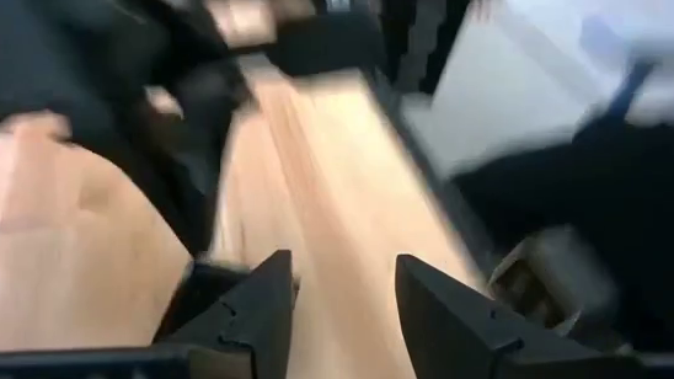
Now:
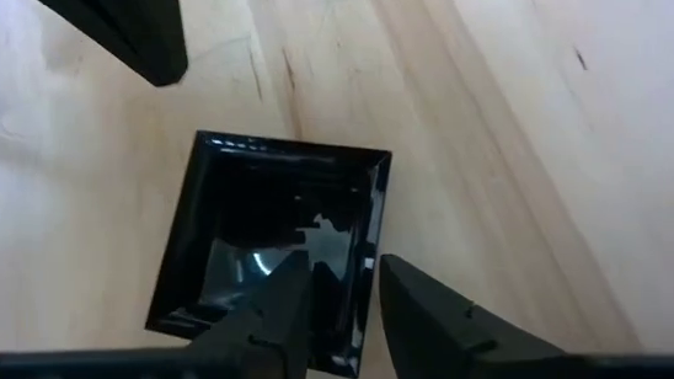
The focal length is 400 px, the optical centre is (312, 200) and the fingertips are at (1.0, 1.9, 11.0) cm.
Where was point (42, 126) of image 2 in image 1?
[66, 244]
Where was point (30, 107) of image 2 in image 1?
[58, 229]
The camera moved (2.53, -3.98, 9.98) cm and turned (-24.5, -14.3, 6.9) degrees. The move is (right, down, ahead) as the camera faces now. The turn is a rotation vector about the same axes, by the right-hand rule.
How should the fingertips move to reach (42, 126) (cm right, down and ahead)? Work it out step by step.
Same point in image 1: (66, 244)
Lens distortion: small
Corrected for the turn = (66, 244) rotated by (24.5, 14.3, -6.9) degrees = (179, 95)
Shift in x = 179 - 42 = 137 px
Pixels from centre = 179 - 312 = -133 px
Depth = (focal length * move right - pixels from centre * move ahead) / shift = (400 * 2.53 - (-133) * 9.98) / 137 = (1012 - (-1327.34)) / 137 = 2339.34 / 137 = 17.1 cm
Right of the camera: about -11.7 cm
Down from the camera: about -3.2 cm
From the fingertips = (right, down, depth) - fingertips = (-11.7, -3.2, 17.1) - (1.0, 1.9, 11.0) = (-12.7, -5.1, 6.1) cm
Between the fingers? no
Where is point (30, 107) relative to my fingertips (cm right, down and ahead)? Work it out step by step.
Same point in image 1: (58, 229)
Lens distortion: small
Corrected for the turn = (58, 229) rotated by (24.5, 14.3, -6.9) degrees = (169, 82)
Shift in x = 169 - 30 = 139 px
Pixels from centre = 169 - 312 = -143 px
Depth = (focal length * move right - pixels from centre * move ahead) / shift = (400 * 2.53 - (-143) * 9.98) / 139 = (1012 - (-1427.14)) / 139 = 2439.14 / 139 = 17.5 cm
Right of the camera: about -12.5 cm
Down from the camera: about -4.2 cm
From the fingertips = (right, down, depth) - fingertips = (-12.5, -4.2, 17.5) - (1.0, 1.9, 11.0) = (-13.5, -6.1, 6.5) cm
Between the fingers? no
